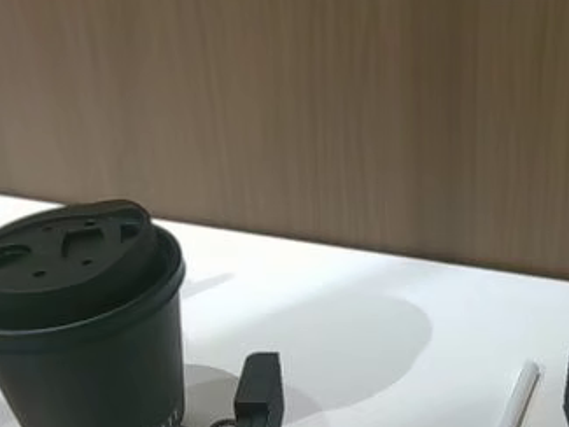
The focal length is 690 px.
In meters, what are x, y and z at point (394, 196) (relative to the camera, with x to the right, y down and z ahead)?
(0.073, -0.011, 0.448)

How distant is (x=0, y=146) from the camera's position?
588mm

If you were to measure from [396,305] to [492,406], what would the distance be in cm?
10.0

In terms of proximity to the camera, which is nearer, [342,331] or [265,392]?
[265,392]

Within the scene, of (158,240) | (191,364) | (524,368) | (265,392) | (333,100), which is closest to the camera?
(265,392)

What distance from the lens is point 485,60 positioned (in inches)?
15.01

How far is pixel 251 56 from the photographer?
449 mm

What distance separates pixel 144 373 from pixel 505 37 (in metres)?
0.256

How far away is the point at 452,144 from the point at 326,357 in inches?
5.92

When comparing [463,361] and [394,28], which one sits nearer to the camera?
[463,361]

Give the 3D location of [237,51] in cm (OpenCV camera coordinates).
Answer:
(-2.9, -10.4, 45.3)

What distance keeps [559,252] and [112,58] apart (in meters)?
0.329

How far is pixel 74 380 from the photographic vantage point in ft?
0.885

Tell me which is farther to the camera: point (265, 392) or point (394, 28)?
point (394, 28)

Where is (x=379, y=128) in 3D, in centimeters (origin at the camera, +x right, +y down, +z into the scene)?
(6.0, -5.3, 43.1)

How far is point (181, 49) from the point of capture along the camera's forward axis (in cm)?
47.1

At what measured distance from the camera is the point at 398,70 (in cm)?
40.9

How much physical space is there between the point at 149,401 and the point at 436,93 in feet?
0.775

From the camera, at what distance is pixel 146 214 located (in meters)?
0.295

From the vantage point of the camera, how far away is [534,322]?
380 mm

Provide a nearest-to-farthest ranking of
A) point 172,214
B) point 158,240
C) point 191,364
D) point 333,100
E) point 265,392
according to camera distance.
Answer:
point 265,392, point 158,240, point 191,364, point 333,100, point 172,214

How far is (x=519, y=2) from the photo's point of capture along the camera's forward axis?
1.181 ft

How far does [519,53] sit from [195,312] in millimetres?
244
